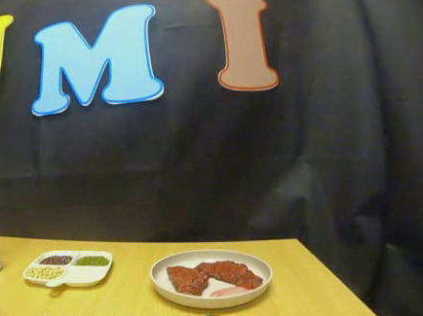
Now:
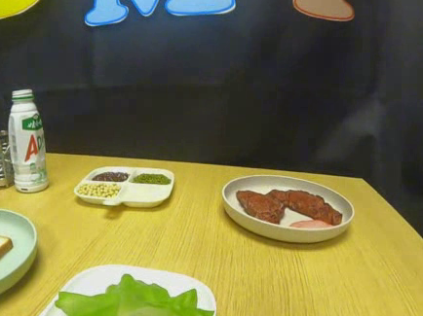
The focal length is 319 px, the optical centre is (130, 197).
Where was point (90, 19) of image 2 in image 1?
[36, 109]
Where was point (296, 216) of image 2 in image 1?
[219, 284]
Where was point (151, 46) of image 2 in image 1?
[91, 134]
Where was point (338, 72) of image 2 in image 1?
[263, 142]
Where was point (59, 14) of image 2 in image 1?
[10, 100]
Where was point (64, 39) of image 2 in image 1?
[14, 127]
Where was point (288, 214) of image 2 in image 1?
[212, 283]
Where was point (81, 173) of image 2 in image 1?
[30, 257]
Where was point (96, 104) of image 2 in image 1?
[43, 189]
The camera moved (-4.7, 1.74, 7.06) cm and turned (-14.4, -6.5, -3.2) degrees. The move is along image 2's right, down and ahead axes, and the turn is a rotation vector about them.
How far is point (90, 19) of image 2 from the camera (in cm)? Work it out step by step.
Same point in image 1: (36, 109)
Lens distortion: too large to triangulate
Estimated depth ~ 65.6 cm
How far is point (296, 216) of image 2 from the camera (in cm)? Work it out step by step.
Same point in image 1: (219, 284)
Lens distortion: too large to triangulate
Estimated depth ~ 41.7 cm
